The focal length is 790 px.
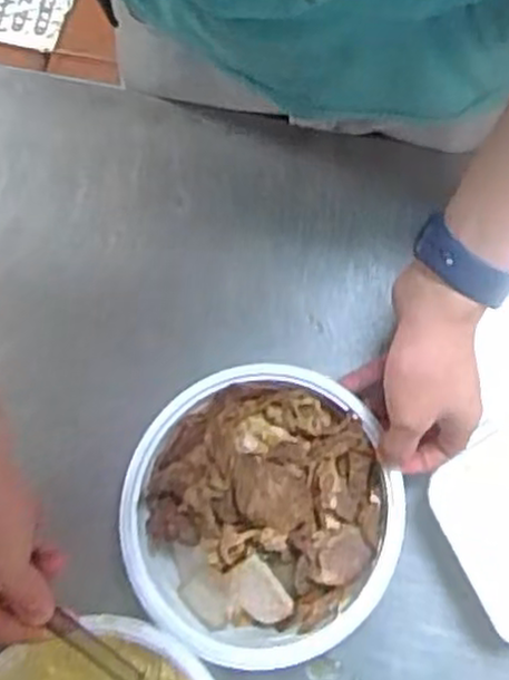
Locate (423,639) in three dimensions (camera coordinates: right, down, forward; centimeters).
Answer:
(11.5, 19.2, 55.4)

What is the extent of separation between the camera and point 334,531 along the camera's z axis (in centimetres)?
51.5

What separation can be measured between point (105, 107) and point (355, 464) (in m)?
0.339

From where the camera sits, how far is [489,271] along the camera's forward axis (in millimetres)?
412

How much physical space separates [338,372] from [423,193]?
147mm

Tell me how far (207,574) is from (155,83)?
1.113 feet

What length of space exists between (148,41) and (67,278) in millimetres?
184

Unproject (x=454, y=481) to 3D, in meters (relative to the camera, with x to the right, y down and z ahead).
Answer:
(0.125, 0.085, 0.499)

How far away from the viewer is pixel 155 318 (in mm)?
615

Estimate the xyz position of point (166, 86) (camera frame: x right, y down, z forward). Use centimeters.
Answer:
(-6.5, -18.8, 58.4)

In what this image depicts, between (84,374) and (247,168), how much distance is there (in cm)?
18.8

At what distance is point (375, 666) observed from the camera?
0.557 m

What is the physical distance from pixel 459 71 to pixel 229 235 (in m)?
0.233

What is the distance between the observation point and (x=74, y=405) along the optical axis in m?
0.605

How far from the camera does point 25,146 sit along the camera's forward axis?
648 mm

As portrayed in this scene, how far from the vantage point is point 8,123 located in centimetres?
65.5

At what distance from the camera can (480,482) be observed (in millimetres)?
493

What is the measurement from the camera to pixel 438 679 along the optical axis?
550mm
